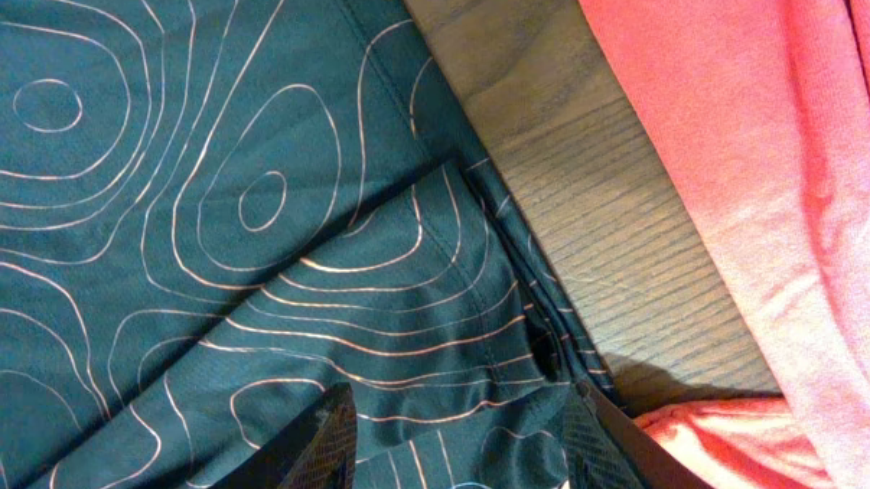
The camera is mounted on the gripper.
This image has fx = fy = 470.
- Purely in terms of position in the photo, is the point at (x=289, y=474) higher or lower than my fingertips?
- Lower.
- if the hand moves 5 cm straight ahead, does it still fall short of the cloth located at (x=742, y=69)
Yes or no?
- Yes.
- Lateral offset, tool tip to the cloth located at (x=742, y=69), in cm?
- Right by 8.9 cm.
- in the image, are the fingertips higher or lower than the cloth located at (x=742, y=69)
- Lower.
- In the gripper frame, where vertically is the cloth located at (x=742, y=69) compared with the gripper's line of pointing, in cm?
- Up by 6.1 cm.
